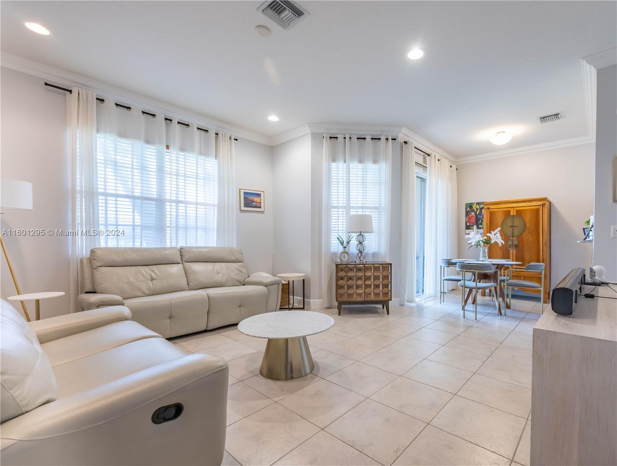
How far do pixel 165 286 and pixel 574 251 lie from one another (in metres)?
6.38

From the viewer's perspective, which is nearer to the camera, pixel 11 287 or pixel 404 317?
pixel 11 287

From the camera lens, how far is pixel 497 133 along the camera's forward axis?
15.3 feet

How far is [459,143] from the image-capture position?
5.34m

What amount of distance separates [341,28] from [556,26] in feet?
5.64

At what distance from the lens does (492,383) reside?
2225 mm

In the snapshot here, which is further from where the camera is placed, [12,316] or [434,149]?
[434,149]

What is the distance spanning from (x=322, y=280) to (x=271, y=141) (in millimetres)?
2567

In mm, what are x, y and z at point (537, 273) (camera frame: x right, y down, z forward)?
(3897, 696, 4961)

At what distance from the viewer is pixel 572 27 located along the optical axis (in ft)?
7.68

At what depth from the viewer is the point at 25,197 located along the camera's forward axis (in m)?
2.35

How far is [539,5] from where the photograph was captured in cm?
211

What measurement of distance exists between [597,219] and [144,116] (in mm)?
5055

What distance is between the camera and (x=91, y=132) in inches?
127

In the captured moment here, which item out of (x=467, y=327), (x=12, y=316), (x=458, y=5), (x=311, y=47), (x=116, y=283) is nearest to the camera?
(x=12, y=316)

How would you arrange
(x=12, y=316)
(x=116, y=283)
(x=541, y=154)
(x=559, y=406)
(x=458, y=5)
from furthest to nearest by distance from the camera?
(x=541, y=154), (x=116, y=283), (x=458, y=5), (x=12, y=316), (x=559, y=406)

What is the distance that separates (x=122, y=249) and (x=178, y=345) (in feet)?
4.20

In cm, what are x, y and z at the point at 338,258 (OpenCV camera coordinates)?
(47, 41, 460)

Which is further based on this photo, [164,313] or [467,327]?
[467,327]

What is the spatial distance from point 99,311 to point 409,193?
4.41 metres

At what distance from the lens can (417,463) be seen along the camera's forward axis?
56.5 inches

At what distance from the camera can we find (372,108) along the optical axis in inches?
156

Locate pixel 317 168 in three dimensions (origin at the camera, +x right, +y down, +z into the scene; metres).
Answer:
(0.13, -1.02, 4.59)
